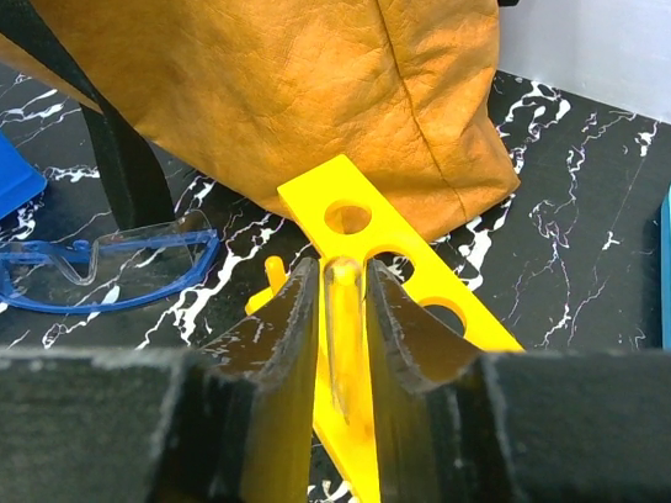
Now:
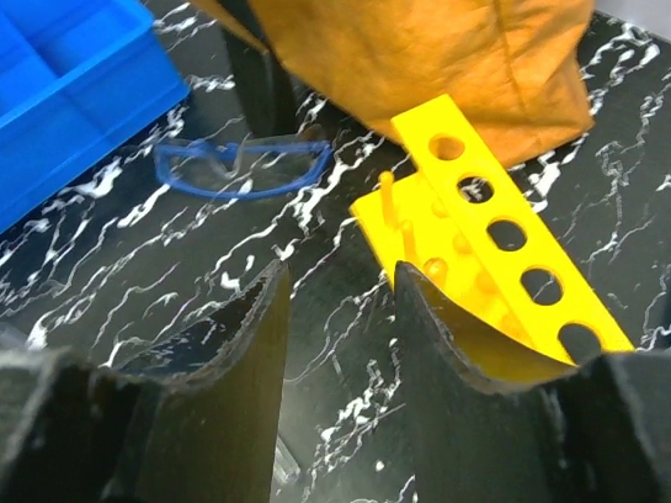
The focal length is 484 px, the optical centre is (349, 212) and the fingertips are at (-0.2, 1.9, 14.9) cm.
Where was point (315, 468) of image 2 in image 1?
out of view
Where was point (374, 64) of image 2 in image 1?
[256, 129]
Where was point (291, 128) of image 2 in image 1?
[161, 216]
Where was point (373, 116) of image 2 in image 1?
[266, 193]
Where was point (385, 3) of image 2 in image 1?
[257, 50]
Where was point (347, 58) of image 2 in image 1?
[225, 125]
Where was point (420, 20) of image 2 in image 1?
[301, 69]
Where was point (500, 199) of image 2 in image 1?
[423, 276]
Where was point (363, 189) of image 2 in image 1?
[261, 283]
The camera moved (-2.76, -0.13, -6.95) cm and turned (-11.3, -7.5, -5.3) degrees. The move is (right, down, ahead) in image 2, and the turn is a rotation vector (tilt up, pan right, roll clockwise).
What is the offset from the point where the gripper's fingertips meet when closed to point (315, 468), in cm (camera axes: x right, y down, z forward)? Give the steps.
In image 1: out of view, so can't triangulate
Depth ≈ 29.5 cm
Right of the camera = (x − centre x) × depth ÷ focal length = (315 − 349) × 29.5 ÷ 484 = -2.1 cm
Down from the camera = (y − centre y) × depth ÷ focal length = (468 − 212) × 29.5 ÷ 484 = 15.6 cm
Offset = (right, down, depth) − fingertips = (-2.1, 15.6, 29.5) − (-0.2, 1.9, 14.9) = (-1.9, 13.7, 14.6) cm
Between the fingers? no
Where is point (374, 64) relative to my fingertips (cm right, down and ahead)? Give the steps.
In image 1: (256, 129)
Lens distortion: small
With the camera's turn undone = (256, 129) rotated by (11.3, 7.5, 5.3) degrees = (330, 22)
Shift in x = 330 − 374 = -44 px
Pixels from centre = 330 − 349 = -19 px
Depth = (focal length × move right − pixels from centre × move ahead) ÷ shift = (484 × (-2.76) − (-19) × (-6.95)) ÷ (-44) = (-1335.84 − 132.05) ÷ (-44) = -1467.89 ÷ (-44) = 33.4 cm
Right of the camera = (x − centre x) × depth ÷ focal length = (374 − 349) × 33.4 ÷ 484 = 1.7 cm
Down from the camera = (y − centre y) × depth ÷ focal length = (64 − 212) × 33.4 ÷ 484 = -10.2 cm
Offset = (right, down, depth) − fingertips = (1.7, -10.2, 33.4) − (-0.2, 1.9, 14.9) = (1.9, -12.1, 18.5) cm
Between the fingers? no
